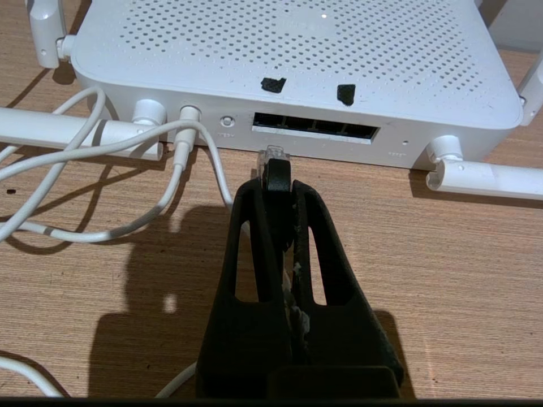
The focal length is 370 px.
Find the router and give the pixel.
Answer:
[301,62]

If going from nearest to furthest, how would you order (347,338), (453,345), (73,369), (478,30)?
1. (347,338)
2. (73,369)
3. (453,345)
4. (478,30)

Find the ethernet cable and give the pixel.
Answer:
(273, 164)

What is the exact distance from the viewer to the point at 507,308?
158 millimetres

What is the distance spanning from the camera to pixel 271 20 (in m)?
0.17

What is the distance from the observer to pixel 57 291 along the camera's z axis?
0.13 metres

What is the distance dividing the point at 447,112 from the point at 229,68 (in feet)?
0.31

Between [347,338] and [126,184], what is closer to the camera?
[347,338]

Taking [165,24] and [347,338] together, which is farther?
[165,24]

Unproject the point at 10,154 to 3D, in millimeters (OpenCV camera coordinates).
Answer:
(-107, -20, 141)

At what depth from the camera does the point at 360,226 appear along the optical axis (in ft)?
0.55

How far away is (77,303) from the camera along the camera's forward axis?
128mm

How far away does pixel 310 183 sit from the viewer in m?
0.17

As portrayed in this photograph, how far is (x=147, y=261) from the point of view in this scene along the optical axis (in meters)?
0.14

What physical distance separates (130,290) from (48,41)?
0.383ft

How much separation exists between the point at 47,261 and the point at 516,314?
0.626ft

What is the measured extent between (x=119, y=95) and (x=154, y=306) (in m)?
0.09

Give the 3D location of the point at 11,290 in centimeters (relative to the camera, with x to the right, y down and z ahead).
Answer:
(-9.6, 3.2, 12.6)

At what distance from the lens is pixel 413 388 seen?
136 millimetres
